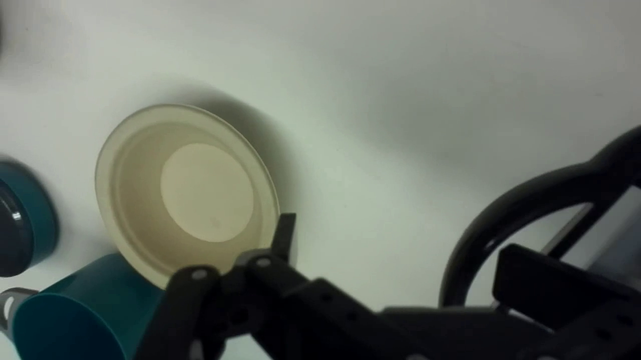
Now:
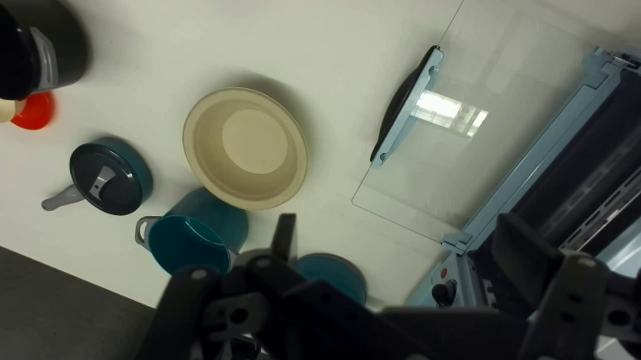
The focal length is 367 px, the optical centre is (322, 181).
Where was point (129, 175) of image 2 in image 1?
[15, 215]
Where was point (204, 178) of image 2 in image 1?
[119, 239]
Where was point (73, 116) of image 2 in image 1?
out of view
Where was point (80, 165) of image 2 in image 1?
out of view
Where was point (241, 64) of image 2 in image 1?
[201, 76]
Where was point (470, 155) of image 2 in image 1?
hidden
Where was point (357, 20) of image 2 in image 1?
[381, 26]
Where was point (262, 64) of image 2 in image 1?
[232, 79]
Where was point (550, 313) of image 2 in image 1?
on the gripper
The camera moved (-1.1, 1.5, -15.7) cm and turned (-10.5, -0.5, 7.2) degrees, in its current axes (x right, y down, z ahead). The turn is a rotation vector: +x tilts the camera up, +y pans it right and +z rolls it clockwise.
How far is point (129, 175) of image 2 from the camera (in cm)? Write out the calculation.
Match in image 1: (15, 215)
Lens distortion: small
Corrected for the turn = (15, 215) rotated by (10.5, 0.5, -7.2) degrees = (26, 185)
Disparity in x = 26 - 129 = -103 px
Pixels from centre = 26 - 322 = -296 px
Depth = (focal length × move right - pixels from centre × move ahead) / disparity = (367 × (-1.1) - (-296) × (-15.7)) / (-103) = (-403.7 - 4647.2) / (-103) = -5050.9 / (-103) = 49.0 cm
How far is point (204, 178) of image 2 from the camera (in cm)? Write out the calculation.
Match in image 1: (119, 239)
Lens distortion: small
Corrected for the turn = (119, 239) rotated by (10.5, 0.5, -7.2) degrees = (131, 195)
Disparity in x = 131 - 204 = -73 px
Pixels from centre = 131 - 322 = -191 px
Depth = (focal length × move right - pixels from centre × move ahead) / disparity = (367 × (-1.1) - (-191) × (-15.7)) / (-73) = (-403.7 - 2998.7) / (-73) = -3402.4 / (-73) = 46.6 cm
